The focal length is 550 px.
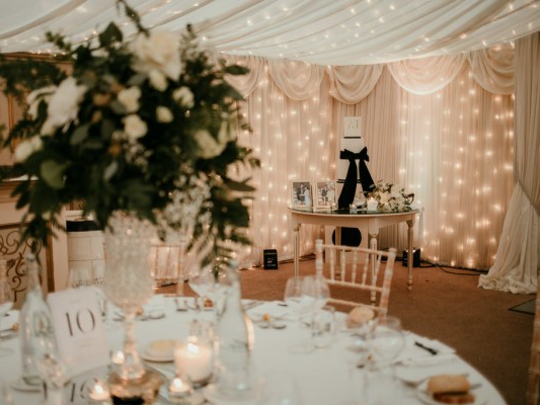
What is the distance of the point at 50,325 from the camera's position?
5.14 ft

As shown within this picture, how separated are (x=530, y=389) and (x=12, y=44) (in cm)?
534

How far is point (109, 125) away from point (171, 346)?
2.60 feet

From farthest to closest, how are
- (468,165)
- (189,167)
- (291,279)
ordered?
(468,165)
(291,279)
(189,167)

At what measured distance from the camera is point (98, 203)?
1337 millimetres

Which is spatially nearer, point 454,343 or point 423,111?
point 454,343

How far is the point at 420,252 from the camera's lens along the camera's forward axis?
6.77m

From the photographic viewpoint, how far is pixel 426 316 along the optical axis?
4.62m

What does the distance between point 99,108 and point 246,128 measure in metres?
0.47

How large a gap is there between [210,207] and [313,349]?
0.65 metres

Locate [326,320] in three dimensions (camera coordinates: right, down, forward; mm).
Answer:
(192, 400, 1865)

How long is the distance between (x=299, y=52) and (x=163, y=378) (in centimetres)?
504

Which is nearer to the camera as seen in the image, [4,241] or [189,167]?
[189,167]

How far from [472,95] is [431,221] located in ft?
5.14

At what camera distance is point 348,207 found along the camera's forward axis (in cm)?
555

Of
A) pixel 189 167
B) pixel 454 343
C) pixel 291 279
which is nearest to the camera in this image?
pixel 189 167

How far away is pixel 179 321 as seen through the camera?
2.13 meters

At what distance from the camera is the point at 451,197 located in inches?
260

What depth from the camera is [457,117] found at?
6.46 metres

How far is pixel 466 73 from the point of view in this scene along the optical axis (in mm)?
6339

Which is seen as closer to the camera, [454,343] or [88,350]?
[88,350]

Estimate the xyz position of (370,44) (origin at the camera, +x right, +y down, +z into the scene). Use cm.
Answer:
(101, -160, 556)

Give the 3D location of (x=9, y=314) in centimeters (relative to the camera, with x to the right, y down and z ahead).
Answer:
(-107, 46, 225)
